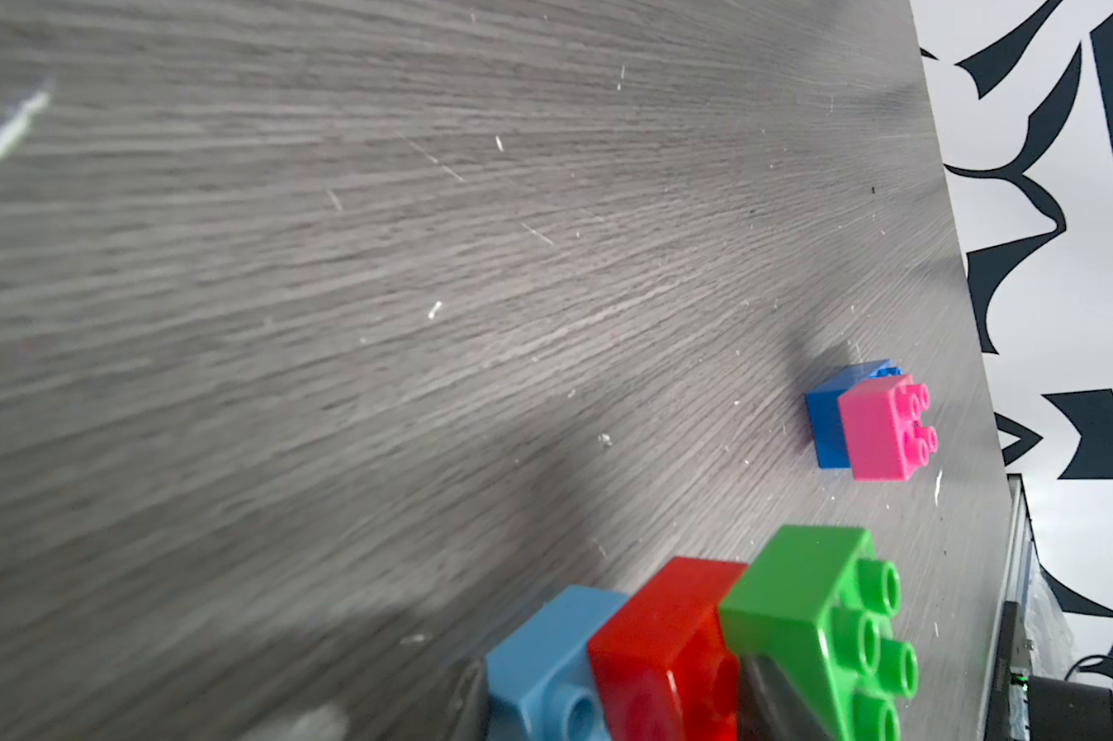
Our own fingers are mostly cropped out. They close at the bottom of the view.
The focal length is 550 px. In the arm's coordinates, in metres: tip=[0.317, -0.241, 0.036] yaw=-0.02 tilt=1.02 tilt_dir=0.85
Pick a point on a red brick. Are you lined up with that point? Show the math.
Red brick: at (660, 701)
Going straight down, the gripper lands at: (598, 693)
Error right in the image ≈ -0.003 m
Error up in the image ≈ 0.003 m
Image right, in the arm's axes = (cos(yaw), sin(yaw)) = (cos(-0.02), sin(-0.02)) = (1.000, -0.020)
Image up, in the arm's axes = (-sin(yaw), cos(yaw)) = (0.020, 1.000)
Move = error right × image right + error up × image up = -0.003 × (1.000, -0.020) + 0.003 × (0.020, 1.000) = (-0.003, 0.003) m
Goal = tip + move = (0.317, -0.241) + (-0.003, 0.003) = (0.314, -0.238) m
Distance to move = √((-0.003)² + 0.003²) = 0.004 m
Lined up (within 0.02 m)? 0.004 < 0.02, so yes
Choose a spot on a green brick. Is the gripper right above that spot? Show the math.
Green brick: at (814, 633)
Going straight down, the gripper lands at: (598, 693)
Error right in the image ≈ 0.012 m
Error up in the image ≈ 0.012 m
Image right, in the arm's axes = (cos(yaw), sin(yaw)) = (cos(-0.02), sin(-0.02)) = (1.000, -0.020)
Image up, in the arm's axes = (-sin(yaw), cos(yaw)) = (0.020, 1.000)
Move = error right × image right + error up × image up = 0.012 × (1.000, -0.020) + 0.012 × (0.020, 1.000) = (0.012, 0.012) m
Goal = tip + move = (0.317, -0.241) + (0.012, 0.012) = (0.329, -0.229) m
Distance to move = √(0.012² + 0.012²) = 0.017 m
Lined up (within 0.02 m)? 0.017 < 0.02, so yes
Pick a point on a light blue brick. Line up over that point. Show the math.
Light blue brick: at (549, 724)
Going straight down, the gripper lands at: (598, 693)
Error right in the image ≈ -0.014 m
Error up in the image ≈ 0.000 m
Image right, in the arm's axes = (cos(yaw), sin(yaw)) = (cos(-0.02), sin(-0.02)) = (1.000, -0.020)
Image up, in the arm's axes = (-sin(yaw), cos(yaw)) = (0.020, 1.000)
Move = error right × image right + error up × image up = -0.014 × (1.000, -0.020) + 0.000 × (0.020, 1.000) = (-0.014, 0.000) m
Goal = tip + move = (0.317, -0.241) + (-0.014, 0.000) = (0.303, -0.241) m
Distance to move = √((-0.014)² + 0.000²) = 0.014 m
Lined up already (within 0.02 m)? 0.014 < 0.02, so yes
